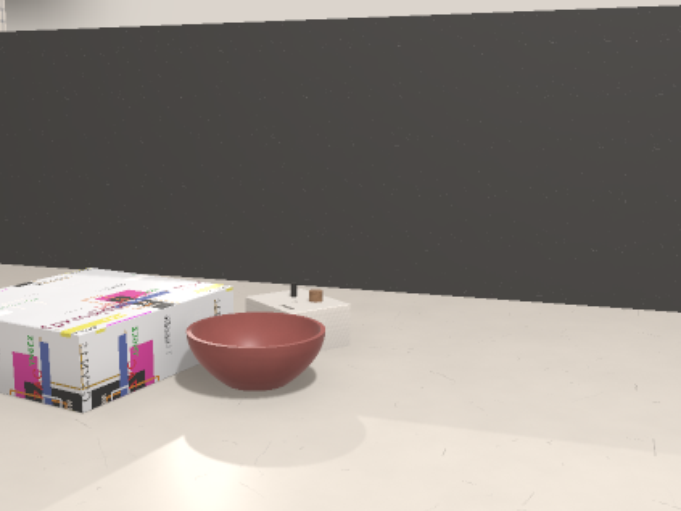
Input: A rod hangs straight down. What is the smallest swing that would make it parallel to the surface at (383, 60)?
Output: 0°
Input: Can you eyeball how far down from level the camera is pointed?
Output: 10°
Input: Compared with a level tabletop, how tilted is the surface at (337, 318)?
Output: 90°
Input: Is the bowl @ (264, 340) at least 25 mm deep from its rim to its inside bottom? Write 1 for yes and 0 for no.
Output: 1
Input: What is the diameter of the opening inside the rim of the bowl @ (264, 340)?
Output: 98 mm
